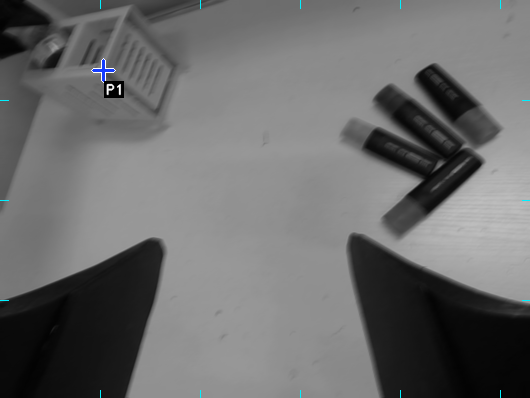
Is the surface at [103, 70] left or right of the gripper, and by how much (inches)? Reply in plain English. 8 inches left, roughly.
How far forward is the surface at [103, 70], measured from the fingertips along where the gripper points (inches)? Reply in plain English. The surface at [103, 70]: 12 inches.
